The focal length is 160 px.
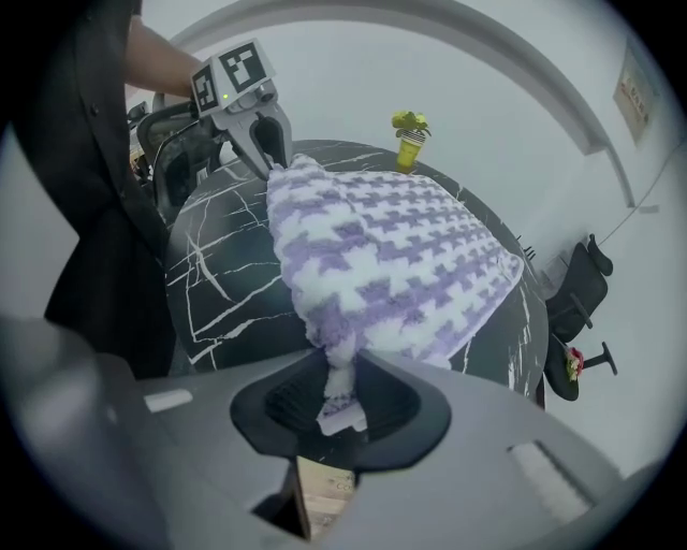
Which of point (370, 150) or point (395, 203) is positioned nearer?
point (395, 203)

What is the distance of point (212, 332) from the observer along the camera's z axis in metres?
0.10

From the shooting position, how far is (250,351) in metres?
0.11

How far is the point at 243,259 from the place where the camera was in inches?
5.92

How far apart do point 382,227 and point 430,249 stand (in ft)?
0.23

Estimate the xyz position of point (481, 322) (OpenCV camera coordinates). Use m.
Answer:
(0.157, 0.061, 0.154)

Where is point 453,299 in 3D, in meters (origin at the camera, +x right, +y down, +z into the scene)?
(0.116, 0.031, 0.158)

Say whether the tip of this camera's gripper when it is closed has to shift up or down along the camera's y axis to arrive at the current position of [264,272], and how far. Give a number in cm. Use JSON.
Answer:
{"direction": "up", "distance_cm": 5.1}

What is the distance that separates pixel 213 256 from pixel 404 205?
0.893 feet

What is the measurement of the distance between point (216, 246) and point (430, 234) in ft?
0.90

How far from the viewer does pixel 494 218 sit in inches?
15.21

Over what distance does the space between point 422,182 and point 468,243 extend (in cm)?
19.2

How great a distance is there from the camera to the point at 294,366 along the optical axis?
0.254 ft

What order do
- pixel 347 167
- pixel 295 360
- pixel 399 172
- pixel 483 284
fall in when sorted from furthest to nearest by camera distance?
pixel 399 172 > pixel 347 167 > pixel 483 284 > pixel 295 360

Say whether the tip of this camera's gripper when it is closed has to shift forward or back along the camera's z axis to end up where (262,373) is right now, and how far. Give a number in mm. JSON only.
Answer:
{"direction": "back", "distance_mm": 43}

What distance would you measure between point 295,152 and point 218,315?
422 millimetres

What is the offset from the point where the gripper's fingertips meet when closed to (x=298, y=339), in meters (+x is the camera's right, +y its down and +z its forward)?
(-0.032, 0.002, 0.013)

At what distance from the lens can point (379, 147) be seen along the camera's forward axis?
1.776ft

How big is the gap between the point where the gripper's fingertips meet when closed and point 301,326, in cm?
3.8

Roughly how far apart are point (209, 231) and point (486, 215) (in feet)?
2.08

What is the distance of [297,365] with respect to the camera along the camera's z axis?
79 mm

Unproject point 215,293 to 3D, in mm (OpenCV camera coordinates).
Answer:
(-122, 21, 124)

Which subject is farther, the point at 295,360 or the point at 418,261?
the point at 418,261

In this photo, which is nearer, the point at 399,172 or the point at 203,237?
the point at 203,237

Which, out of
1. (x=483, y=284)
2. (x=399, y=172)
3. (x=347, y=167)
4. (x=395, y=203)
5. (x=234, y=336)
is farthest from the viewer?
(x=399, y=172)

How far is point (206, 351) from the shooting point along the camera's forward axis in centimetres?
9.6

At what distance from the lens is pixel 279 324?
0.402 ft
